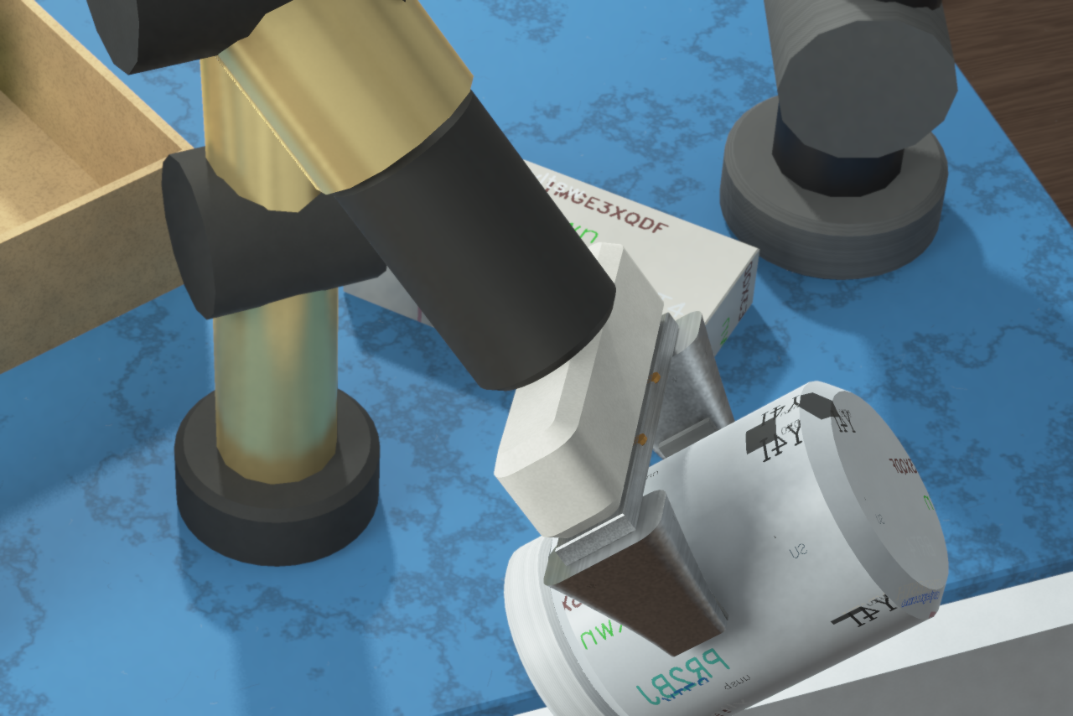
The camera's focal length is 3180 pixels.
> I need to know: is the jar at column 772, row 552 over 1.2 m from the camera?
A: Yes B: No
B
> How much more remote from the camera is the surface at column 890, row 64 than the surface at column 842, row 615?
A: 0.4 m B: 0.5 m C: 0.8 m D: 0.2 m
B
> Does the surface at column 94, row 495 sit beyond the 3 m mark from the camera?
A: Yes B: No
B
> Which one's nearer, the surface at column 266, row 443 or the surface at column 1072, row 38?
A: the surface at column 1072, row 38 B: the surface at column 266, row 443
B
